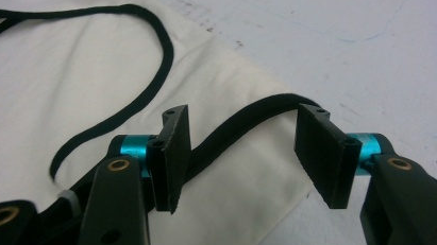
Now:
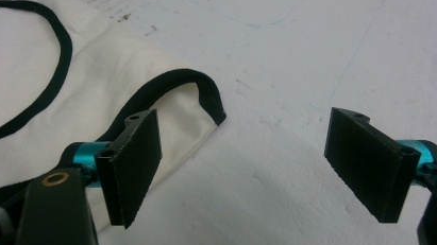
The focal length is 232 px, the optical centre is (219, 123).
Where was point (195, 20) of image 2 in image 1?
[281, 35]
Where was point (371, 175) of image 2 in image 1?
on the gripper
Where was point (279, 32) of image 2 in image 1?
[378, 48]
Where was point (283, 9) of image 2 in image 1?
[377, 21]
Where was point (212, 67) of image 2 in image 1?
[310, 89]
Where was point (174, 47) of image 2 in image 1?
[265, 65]
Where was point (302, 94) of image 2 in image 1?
[423, 124]
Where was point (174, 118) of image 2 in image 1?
[280, 148]
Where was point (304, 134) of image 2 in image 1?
[436, 174]
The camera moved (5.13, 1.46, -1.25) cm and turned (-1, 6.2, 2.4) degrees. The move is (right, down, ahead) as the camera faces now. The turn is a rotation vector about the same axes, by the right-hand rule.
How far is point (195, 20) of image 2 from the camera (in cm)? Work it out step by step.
Match in image 1: (281, 35)
Lens distortion: small
With the camera's turn undone = (281, 35) rotated by (1, -6.2, -2.4) degrees = (251, 30)
Disparity in x = 251 − 195 = 56 px
Pixels from centre = 251 − 219 = 32 px
Depth = (focal length × move right − pixels from centre × move ahead) ÷ disparity = (232 × 5.13 − 32 × (-1.25)) ÷ 56 = (1190.16 − (-40)) ÷ 56 = 1230.16 ÷ 56 = 22.0 cm
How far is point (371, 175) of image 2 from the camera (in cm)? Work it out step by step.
Match in image 1: it moves with the camera, so can't triangulate
Depth by eye ≈ 7.4 cm
